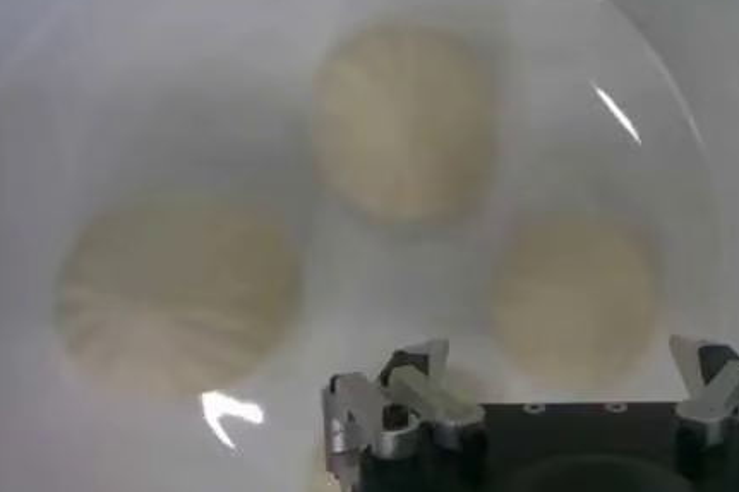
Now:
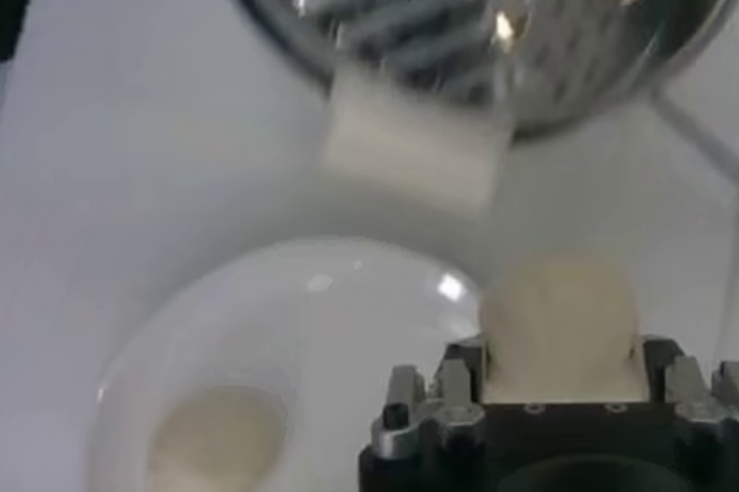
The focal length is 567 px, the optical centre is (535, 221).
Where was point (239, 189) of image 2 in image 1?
out of view
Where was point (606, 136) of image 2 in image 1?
out of view
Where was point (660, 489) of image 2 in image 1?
on the gripper
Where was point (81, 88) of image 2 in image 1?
out of view
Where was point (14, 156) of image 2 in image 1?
out of view
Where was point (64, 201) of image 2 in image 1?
out of view
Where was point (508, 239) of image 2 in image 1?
out of view
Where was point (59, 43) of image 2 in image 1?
out of view
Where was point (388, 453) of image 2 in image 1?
on the gripper
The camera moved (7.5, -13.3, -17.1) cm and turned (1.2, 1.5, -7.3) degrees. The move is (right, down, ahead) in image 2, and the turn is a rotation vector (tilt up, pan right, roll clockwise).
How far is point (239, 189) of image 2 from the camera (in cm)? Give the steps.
Same point in image 1: out of view, so can't triangulate
Depth ≈ 40.5 cm
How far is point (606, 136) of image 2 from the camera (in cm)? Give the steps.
Same point in image 1: out of view, so can't triangulate
Depth ≈ 49.6 cm
